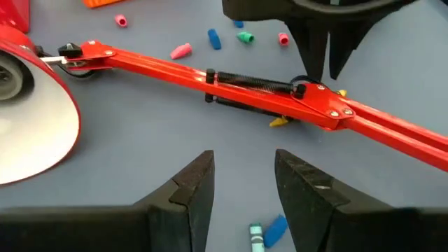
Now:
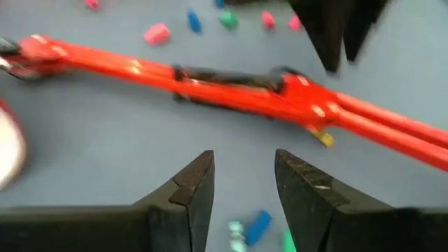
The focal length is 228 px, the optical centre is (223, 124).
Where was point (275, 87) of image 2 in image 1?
[296, 93]
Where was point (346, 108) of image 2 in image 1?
[359, 113]
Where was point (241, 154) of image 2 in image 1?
[261, 156]
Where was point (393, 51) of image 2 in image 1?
[404, 62]
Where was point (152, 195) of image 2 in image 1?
on the gripper
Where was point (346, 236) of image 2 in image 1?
on the gripper
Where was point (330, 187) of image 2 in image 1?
on the gripper
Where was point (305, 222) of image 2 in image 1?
on the gripper
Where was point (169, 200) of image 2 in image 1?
on the gripper
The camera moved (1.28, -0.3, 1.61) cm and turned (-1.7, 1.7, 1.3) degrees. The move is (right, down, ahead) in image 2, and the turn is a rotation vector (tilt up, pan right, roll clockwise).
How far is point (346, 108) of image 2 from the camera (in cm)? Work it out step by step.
In image 1: (359, 113)
Lens distortion: small
With the camera's turn undone = (359, 113) rotated by (1.7, -1.7, -1.3) degrees = (350, 103)
Parallax in y = 103 - 108 = -5 px, too small to triangulate
Estimated depth ~ 18.4 cm
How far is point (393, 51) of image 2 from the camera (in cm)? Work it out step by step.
In image 1: (404, 62)
Lens distortion: small
With the camera's turn undone = (404, 62) rotated by (1.7, -1.7, -1.3) degrees = (393, 52)
Parallax in y = 52 - 51 = 1 px, too small to triangulate
Estimated depth ~ 26.0 cm
